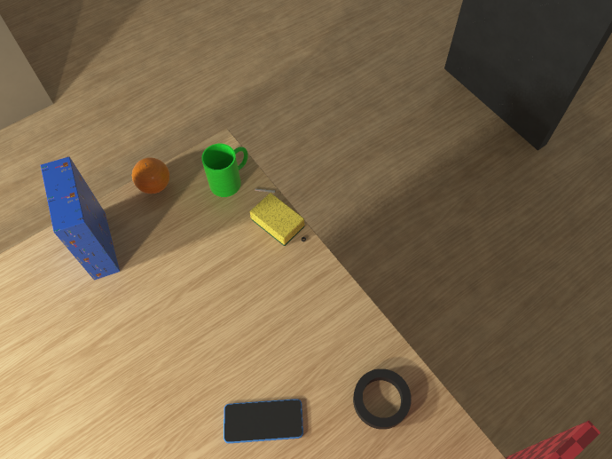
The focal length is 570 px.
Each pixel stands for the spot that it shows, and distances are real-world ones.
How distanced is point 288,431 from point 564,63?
1560 millimetres

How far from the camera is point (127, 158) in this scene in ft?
7.413

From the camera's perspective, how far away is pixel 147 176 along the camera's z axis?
1271mm

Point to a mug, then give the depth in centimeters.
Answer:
(226,177), 125.9 centimeters

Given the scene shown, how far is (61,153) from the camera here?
7.466ft

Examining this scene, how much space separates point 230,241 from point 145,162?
10.19 inches

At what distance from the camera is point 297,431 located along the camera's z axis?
1065 mm

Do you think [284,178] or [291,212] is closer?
[291,212]

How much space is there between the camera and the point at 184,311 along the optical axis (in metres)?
1.192

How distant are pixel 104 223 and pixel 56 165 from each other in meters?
0.182

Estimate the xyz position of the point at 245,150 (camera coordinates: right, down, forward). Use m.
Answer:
(-0.137, -0.179, 1.294)

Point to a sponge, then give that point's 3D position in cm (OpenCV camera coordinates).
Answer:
(277, 218), at (-6.3, -2.3, 125.5)

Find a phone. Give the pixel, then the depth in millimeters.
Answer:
[262, 421], 1075 millimeters

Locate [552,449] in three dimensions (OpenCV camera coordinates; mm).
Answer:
(332, 297, 758)

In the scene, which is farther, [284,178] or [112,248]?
[284,178]

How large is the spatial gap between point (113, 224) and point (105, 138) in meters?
1.136

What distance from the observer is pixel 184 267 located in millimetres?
1240

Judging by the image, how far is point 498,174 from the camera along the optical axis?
2.202 meters

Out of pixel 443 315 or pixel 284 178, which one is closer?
pixel 443 315

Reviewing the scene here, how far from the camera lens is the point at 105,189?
219.1cm
